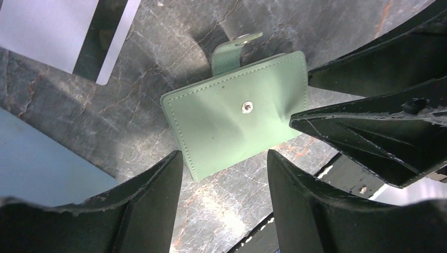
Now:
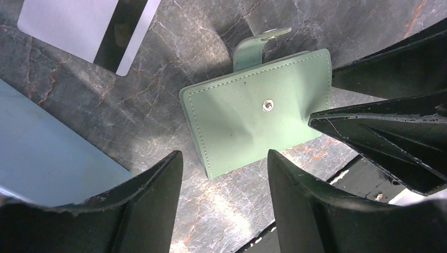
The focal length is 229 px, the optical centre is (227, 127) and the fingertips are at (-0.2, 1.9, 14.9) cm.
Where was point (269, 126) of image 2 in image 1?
[249, 128]
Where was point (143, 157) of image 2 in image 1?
[128, 163]
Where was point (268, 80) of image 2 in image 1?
[246, 83]
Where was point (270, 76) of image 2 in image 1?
[248, 79]
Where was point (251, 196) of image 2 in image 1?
[238, 197]
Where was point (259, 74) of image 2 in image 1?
[237, 78]
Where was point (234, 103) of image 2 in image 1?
[214, 106]
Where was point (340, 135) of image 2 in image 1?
[320, 134]
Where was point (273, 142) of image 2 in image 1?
[255, 143]
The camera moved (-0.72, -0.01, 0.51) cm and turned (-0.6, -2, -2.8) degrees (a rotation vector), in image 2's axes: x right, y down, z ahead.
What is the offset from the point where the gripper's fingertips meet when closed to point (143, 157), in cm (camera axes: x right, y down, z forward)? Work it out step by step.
Match in image 1: (128, 163)
Lens distortion: small
With the camera's turn undone = (128, 163) rotated by (0.6, 2, 2.8) degrees = (136, 155)
Shift in x = 136 - 143 = -7 px, too small to triangulate
Estimated depth ≈ 16.5 cm
Right of the camera = (x - centre x) * depth / focal length = (143 - 227) * 16.5 / 229 = -6.1 cm
Down from the camera = (y - centre y) * depth / focal length = (157 - 127) * 16.5 / 229 = 2.2 cm
Offset = (right, down, depth) - fingertips = (-6.1, 2.2, 16.5) - (-0.2, 1.9, 14.9) = (-5.9, 0.3, 1.6) cm
Would closing now pinch that exact spot? no
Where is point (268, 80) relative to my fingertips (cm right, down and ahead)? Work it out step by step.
Match in image 1: (246, 83)
Lens distortion: small
With the camera's turn undone = (246, 83) rotated by (0.6, 2, 2.8) degrees = (256, 82)
Shift in x = 256 - 268 = -12 px
Pixels from centre = 256 - 227 = 29 px
Depth = (focal length * move right - pixels from centre * move ahead) / shift = (229 * (-0.72) - 29 * 0.51) / (-12) = (-164.88 - 14.79) / (-12) = -179.67 / (-12) = 15.0 cm
Right of the camera = (x - centre x) * depth / focal length = (268 - 227) * 15.0 / 229 = 2.7 cm
Down from the camera = (y - centre y) * depth / focal length = (80 - 127) * 15.0 / 229 = -3.1 cm
Offset = (right, down, depth) - fingertips = (2.7, -3.1, 15.0) - (-0.2, 1.9, 14.9) = (2.9, -5.0, 0.1) cm
Would closing now pinch that exact spot? no
